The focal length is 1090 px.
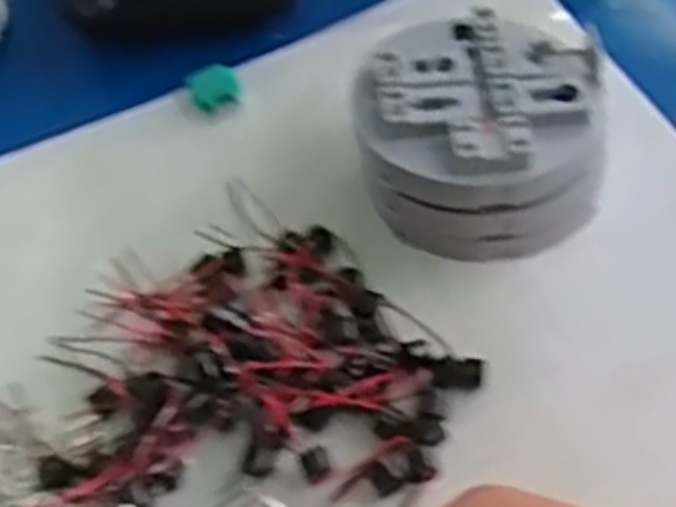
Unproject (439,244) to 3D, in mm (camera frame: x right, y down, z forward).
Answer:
(42, -4, 448)

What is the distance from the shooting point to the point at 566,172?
43.0cm

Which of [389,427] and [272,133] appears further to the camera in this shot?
[272,133]

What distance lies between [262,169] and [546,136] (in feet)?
0.45

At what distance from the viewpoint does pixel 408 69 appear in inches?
17.56

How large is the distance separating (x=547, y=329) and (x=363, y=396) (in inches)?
3.17

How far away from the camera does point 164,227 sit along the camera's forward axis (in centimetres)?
48.0

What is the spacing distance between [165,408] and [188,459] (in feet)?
0.07

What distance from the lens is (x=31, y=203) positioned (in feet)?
1.62

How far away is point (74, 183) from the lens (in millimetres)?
498

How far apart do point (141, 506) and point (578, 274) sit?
0.634 ft

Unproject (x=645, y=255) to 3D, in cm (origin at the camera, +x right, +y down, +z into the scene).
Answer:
(12.8, 0.1, 44.4)

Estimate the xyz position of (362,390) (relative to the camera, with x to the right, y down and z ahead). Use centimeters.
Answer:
(0.9, 5.1, 40.7)

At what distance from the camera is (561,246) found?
1.465 ft

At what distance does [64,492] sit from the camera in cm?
40.1

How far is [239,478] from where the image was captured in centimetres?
40.3

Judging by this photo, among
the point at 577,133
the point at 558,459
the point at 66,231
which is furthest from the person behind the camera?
the point at 66,231

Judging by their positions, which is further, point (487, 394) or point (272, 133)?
point (272, 133)

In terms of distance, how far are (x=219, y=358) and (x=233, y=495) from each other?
0.05 metres

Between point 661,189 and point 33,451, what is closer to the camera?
point 33,451

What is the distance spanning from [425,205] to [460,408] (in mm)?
83

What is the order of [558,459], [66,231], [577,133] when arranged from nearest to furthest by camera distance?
[558,459], [577,133], [66,231]

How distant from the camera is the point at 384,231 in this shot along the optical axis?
46.6 centimetres
